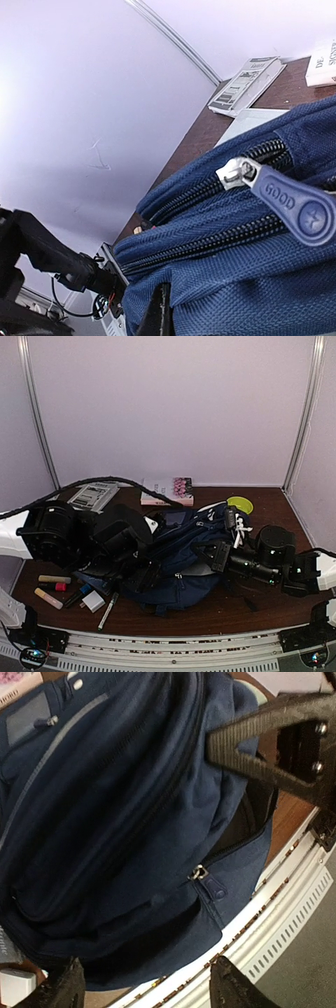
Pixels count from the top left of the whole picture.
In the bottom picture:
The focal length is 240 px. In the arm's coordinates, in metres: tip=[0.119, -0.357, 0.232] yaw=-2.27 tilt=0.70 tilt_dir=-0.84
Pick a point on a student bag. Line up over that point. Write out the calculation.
Student bag: pixel (117, 833)
Where the gripper would land: (137, 948)
Error right in the picture ~ -0.014 m
Error up in the picture ~ 0.059 m
Picture right, in the arm's axes = (cos(yaw), sin(yaw)) = (cos(-2.27), sin(-2.27)) = (-0.644, -0.765)
Picture up, in the arm's axes = (-sin(yaw), cos(yaw)) = (0.765, -0.644)
Move = error right * picture right + error up * picture up = -0.014 * (-0.644, -0.765) + 0.059 * (0.765, -0.644) = (0.054, -0.027) m
Target = tip + move = (0.119, -0.357) + (0.054, -0.027) = (0.173, -0.384) m
Length of the move = sqrt(0.054**2 + (-0.027)**2) = 0.060 m
Lined up before moving (within 0.02 m)? 0.060 >= 0.02, so no
